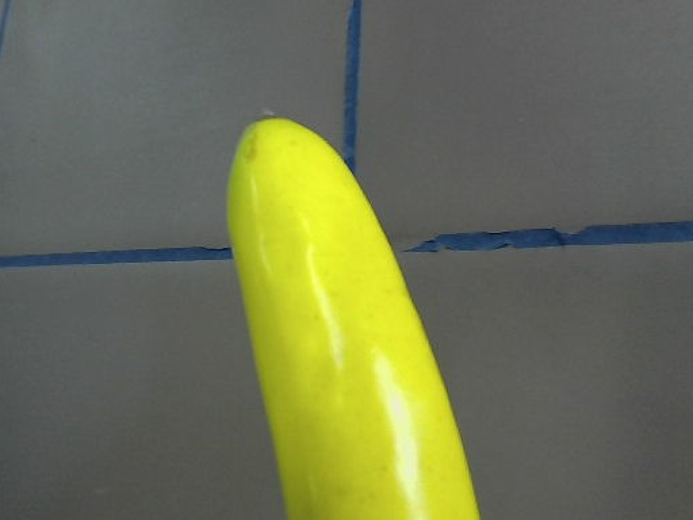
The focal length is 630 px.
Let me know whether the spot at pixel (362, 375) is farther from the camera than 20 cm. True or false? false
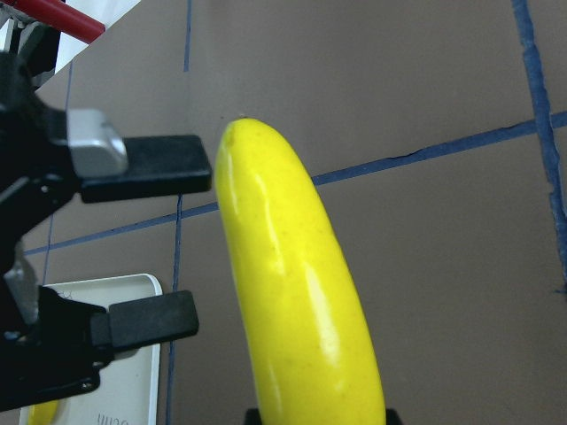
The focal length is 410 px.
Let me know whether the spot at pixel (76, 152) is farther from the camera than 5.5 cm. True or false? true
